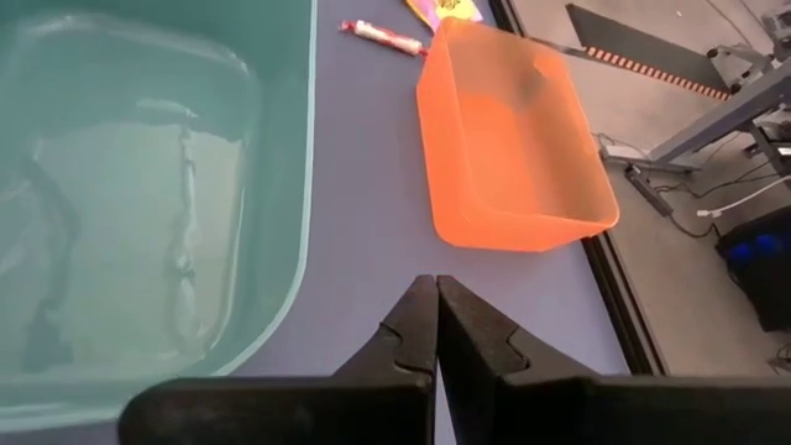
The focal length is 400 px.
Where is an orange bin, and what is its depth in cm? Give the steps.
Pixel: (523, 198)
Opposite edges: (424, 144), (586, 122)
Span in the image = sqrt((586 - 424)^2 + (144 - 122)^2) = 163 px
Real span ≈ 13.7 cm
Depth = focal length * real span / span in the image = 400 * 13.7 / 163 = 33.6 cm
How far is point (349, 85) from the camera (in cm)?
34.2
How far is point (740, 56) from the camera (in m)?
2.961
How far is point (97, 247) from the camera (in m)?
0.213
